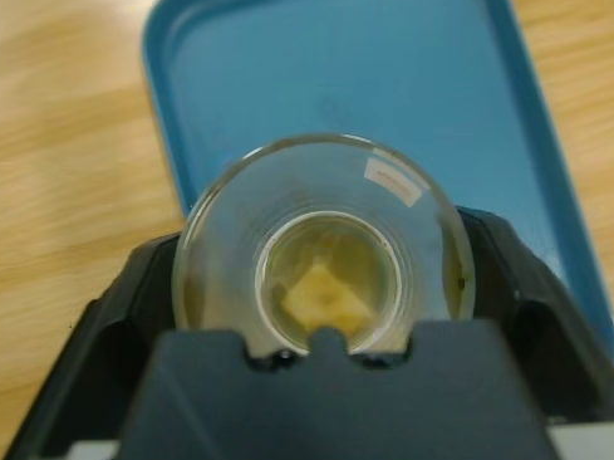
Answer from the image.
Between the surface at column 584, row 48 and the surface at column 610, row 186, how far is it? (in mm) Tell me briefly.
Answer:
Straight line: 68 mm.
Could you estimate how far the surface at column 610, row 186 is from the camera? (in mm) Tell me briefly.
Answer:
About 169 mm from the camera.
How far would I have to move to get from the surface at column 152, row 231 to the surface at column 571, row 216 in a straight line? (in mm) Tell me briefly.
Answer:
Roughly 191 mm.
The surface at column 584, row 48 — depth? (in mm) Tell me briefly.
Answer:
Around 177 mm.
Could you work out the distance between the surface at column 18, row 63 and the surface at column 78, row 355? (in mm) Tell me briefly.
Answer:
Estimated: 187 mm.
